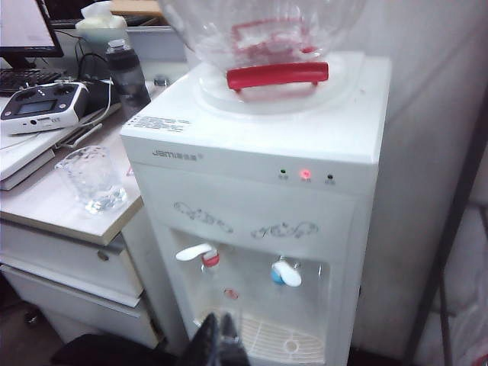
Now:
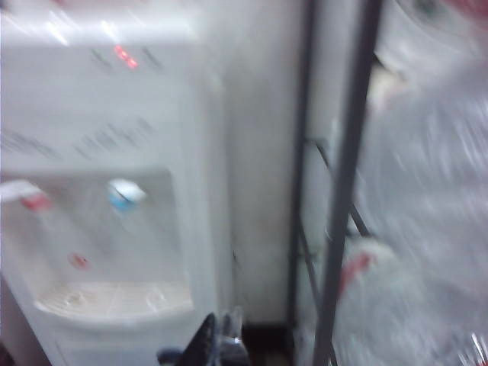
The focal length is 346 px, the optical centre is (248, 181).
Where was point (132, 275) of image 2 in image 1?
[273, 316]
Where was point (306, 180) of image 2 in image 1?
[456, 240]
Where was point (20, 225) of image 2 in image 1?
[194, 265]
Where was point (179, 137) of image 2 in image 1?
[345, 244]
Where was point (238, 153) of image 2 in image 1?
[383, 202]
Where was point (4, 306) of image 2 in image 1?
[166, 303]
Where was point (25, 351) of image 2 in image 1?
[175, 336]
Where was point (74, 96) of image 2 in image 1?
[258, 198]
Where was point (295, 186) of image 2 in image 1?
[442, 243]
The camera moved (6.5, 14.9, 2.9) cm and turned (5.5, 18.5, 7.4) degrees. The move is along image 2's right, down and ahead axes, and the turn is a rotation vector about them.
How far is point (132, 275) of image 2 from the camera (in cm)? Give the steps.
Match in image 1: (273, 316)
Lens distortion: small
Corrected for the turn = (273, 316) rotated by (-5.5, -18.5, -7.4) degrees = (179, 362)
Disparity in y = 362 − 275 = 87 px
Pixels from centre = 362 − 181 = 181 px
Depth = (focal length × move down − pixels from centre × move ahead) ÷ disparity = (346 × 14.9 − 181 × 2.9) ÷ 87 = (5155.4 − 524.9) ÷ 87 = 4630.5 ÷ 87 = 53.2 cm
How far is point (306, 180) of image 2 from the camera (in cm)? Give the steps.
Match in image 1: (456, 240)
Lens distortion: small
Corrected for the turn = (456, 240) rotated by (-5.5, -18.5, -7.4) degrees = (334, 247)
Disparity in y = 247 − 180 = 67 px
Pixels from centre = 247 − 181 = 66 px
Depth = (focal length × move down − pixels from centre × move ahead) ÷ disparity = (346 × 14.9 − 66 × 2.9) ÷ 67 = (5155.4 − 191.4) ÷ 67 = 4964 ÷ 67 = 74.1 cm
